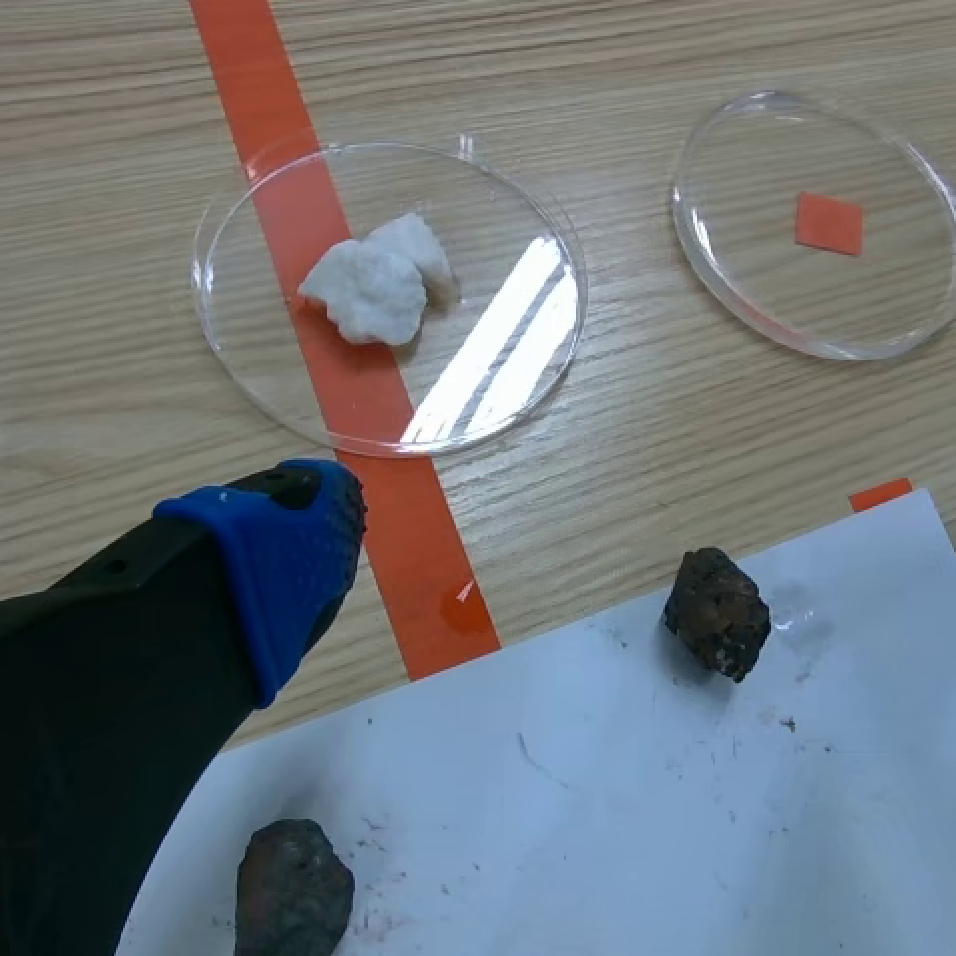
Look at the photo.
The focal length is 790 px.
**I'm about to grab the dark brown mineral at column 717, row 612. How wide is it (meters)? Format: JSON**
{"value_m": 0.024}

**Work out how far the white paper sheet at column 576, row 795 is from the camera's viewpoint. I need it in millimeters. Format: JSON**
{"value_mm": 160}

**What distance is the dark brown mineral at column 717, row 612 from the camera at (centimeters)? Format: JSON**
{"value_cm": 16.4}

